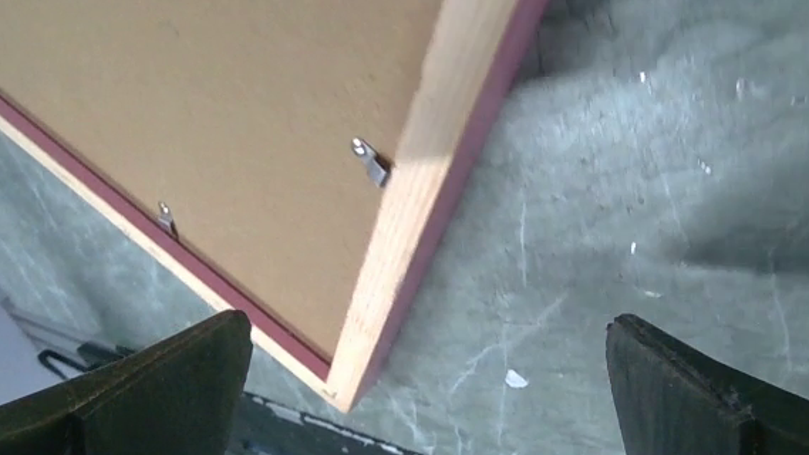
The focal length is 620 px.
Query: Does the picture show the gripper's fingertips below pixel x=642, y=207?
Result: Yes.
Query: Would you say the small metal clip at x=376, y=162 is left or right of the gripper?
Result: Left.
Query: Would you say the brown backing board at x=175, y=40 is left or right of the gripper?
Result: Left.
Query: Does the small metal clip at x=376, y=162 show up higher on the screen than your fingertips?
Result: Yes.
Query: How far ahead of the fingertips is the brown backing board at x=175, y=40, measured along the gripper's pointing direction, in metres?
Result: Roughly 0.119 m.
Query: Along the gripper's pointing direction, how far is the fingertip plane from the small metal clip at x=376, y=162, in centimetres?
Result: Roughly 6.8 cm.
